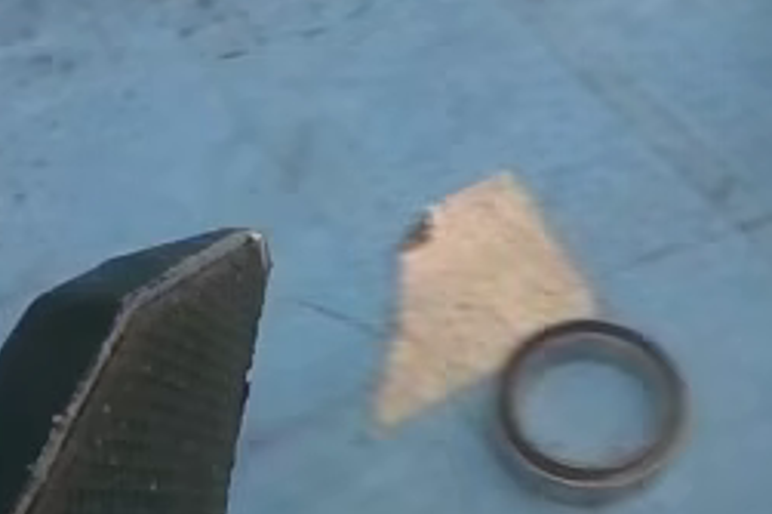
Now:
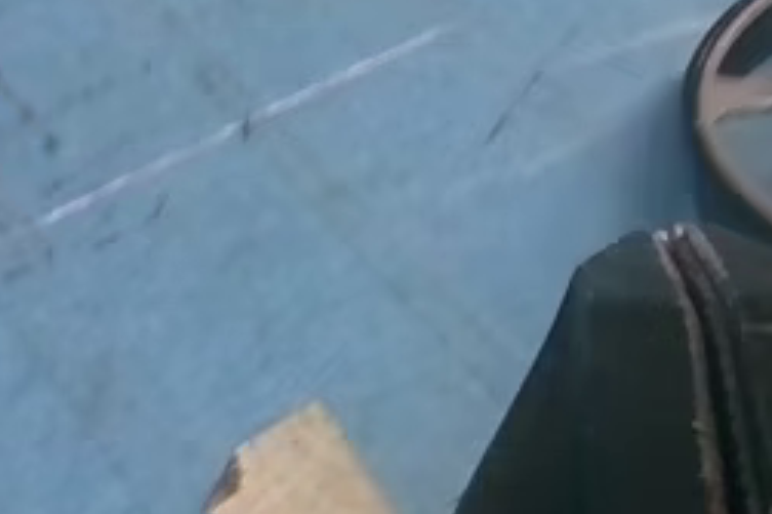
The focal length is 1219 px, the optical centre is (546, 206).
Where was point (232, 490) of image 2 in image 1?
[422, 241]
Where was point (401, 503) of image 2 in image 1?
[584, 260]
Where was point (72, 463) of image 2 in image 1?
[275, 208]
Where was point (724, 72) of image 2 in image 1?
out of view
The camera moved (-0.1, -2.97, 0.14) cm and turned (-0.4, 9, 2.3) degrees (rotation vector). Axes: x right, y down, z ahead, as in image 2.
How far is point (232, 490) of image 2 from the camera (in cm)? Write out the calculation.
Match in image 1: (422, 241)
Lens distortion: small
Corrected for the turn = (422, 241) rotated by (0.4, -9, -2.3) degrees = (225, 242)
Parallax in y = 242 - 490 = -248 px
Pixels from centre = 242 - 206 = 36 px
Depth = (focal length · move down - pixels from centre · move ahead) / parallax = (1219 · (-2.97) - 36 · 0.14) / (-248) = (-3620.43 - 5.04) / (-248) = -3625.47 / (-248) = 14.6 cm
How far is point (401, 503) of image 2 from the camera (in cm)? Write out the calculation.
Match in image 1: (584, 260)
Lens distortion: small
Corrected for the turn = (584, 260) rotated by (0.4, -9, -2.3) degrees = (394, 254)
Parallax in y = 254 - 503 = -249 px
Pixels from centre = 254 - 206 = 48 px
Depth = (focal length · move down - pixels from centre · move ahead) / parallax = (1219 · (-2.97) - 48 · 0.14) / (-249) = (-3620.43 - 6.72) / (-249) = -3627.15 / (-249) = 14.6 cm
